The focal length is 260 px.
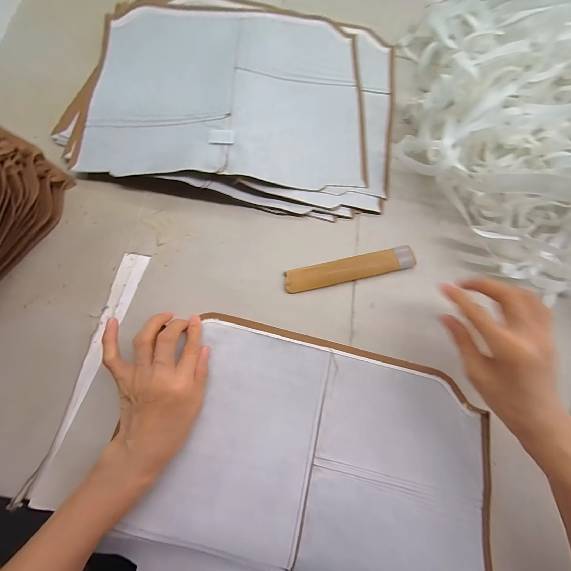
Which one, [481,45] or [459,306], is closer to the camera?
[459,306]

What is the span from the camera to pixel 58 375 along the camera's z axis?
0.29m

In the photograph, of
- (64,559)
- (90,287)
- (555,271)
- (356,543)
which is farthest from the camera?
(555,271)

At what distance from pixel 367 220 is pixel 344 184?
59 mm

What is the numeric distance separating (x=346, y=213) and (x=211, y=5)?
42.9cm

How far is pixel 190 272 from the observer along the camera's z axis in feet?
1.09

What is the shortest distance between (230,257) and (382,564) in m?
0.36

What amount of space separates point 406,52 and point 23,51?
2.021 feet

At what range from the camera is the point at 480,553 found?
0.27m

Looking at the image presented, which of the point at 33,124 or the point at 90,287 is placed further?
the point at 33,124

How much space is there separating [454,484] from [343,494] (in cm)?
12.1

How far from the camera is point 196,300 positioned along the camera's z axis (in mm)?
326

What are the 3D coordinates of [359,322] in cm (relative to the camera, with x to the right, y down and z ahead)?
(9.3, 4.6, 33.1)

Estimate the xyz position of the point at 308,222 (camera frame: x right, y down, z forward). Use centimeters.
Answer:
(3.1, -8.6, 35.7)

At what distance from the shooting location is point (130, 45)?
0.39m

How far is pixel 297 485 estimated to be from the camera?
276mm

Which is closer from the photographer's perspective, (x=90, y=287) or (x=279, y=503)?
(x=279, y=503)

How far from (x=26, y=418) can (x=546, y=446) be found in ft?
1.60

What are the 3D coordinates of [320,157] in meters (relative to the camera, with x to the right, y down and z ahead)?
(0.050, -0.184, 0.376)

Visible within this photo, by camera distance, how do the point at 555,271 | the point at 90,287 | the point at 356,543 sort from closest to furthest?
the point at 356,543 → the point at 90,287 → the point at 555,271

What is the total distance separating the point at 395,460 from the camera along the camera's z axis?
293 mm

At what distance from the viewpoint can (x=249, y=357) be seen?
1.022 feet

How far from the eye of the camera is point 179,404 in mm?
251
